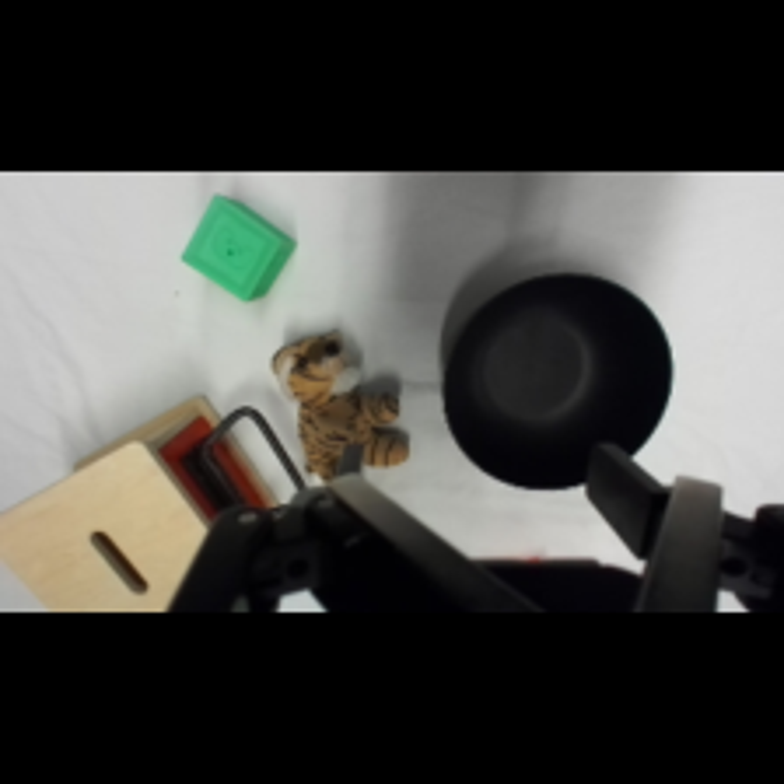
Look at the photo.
If the camera were level and pointing due south, would the black bowl at [558, 369] be toward the west or east?

west

Reading the picture upward from its lower edge, which comes last, the green block at [232, 246] or the tiger-striped soft toy?

the green block

